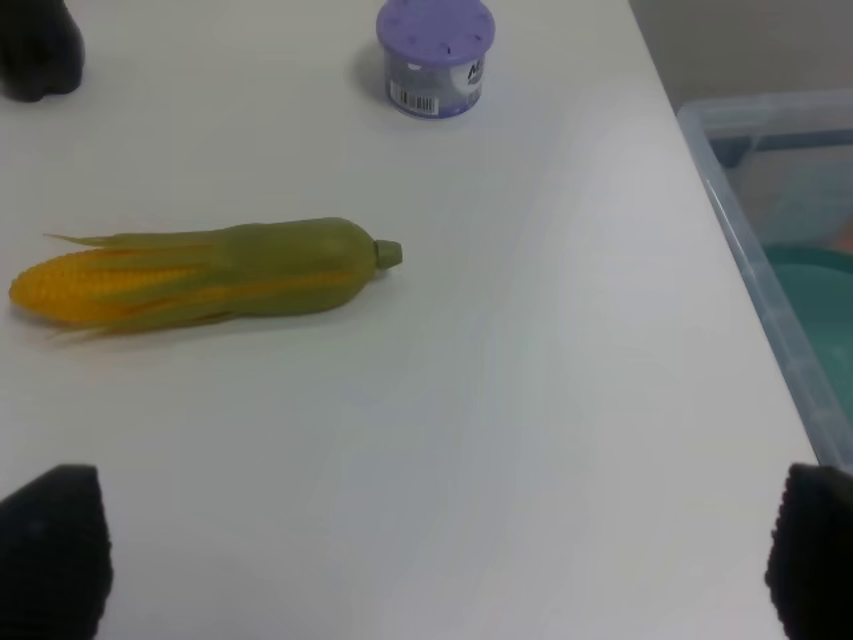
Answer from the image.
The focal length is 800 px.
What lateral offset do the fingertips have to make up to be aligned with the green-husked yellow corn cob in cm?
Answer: 11.8 cm to the left.
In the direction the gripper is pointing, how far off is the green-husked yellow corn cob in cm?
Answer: 29.4 cm.
